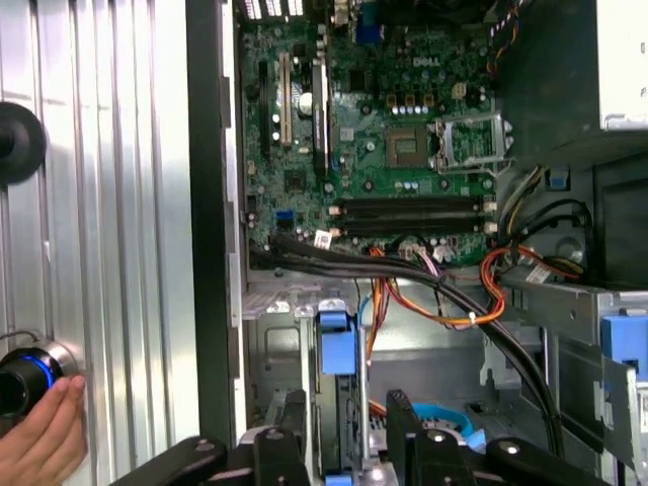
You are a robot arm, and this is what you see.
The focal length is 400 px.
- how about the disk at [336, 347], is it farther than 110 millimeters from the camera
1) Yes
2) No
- 1)
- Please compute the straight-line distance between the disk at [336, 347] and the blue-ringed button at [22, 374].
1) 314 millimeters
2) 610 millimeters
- 1)
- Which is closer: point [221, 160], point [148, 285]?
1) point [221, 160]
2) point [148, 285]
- 1)
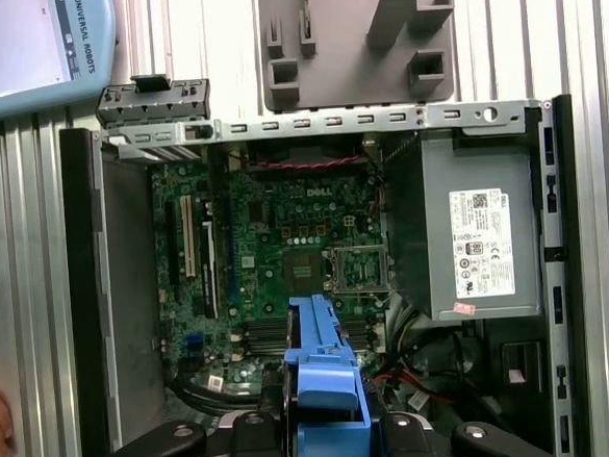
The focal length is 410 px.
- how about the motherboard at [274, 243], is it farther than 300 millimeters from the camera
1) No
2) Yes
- 2)
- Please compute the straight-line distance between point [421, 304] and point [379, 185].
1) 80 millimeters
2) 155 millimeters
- 2)
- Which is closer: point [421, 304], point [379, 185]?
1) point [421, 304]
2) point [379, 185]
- 1)
